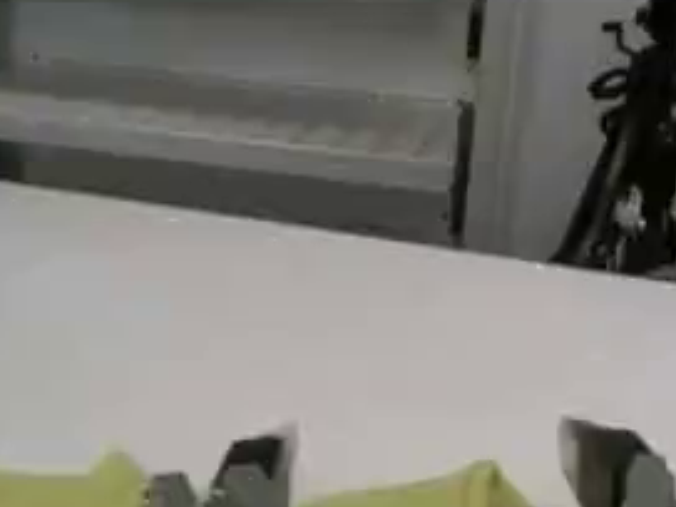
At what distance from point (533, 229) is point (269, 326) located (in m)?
1.168

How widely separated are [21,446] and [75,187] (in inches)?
52.18

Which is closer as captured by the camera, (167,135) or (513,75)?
(167,135)

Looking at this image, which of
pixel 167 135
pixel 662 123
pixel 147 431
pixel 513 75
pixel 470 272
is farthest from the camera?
pixel 513 75

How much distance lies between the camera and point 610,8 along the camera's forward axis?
1430mm

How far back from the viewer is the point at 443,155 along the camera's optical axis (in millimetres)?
1129

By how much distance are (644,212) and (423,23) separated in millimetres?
541

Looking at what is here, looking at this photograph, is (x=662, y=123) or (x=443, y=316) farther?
(x=662, y=123)

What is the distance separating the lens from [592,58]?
1451mm

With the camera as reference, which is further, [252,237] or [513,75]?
[513,75]

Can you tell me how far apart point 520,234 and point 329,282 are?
43.14 inches

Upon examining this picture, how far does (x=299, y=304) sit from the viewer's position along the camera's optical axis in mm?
508

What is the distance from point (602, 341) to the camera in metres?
0.473

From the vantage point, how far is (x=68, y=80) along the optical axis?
4.821 feet

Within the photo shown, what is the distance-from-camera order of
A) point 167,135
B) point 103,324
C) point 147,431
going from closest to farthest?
1. point 147,431
2. point 103,324
3. point 167,135

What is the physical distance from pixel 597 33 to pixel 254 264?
109.9 cm

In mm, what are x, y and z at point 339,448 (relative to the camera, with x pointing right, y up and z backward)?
(1, -88, -373)

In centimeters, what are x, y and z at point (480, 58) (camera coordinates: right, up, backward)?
(16.1, 21.7, -91.5)

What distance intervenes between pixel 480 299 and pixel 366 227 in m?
0.979

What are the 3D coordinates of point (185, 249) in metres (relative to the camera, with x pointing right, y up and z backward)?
(-0.104, 0.002, -0.583)

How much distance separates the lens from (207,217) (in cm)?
64.0

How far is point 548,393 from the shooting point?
41.9 cm

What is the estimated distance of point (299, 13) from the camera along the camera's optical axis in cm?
143.9
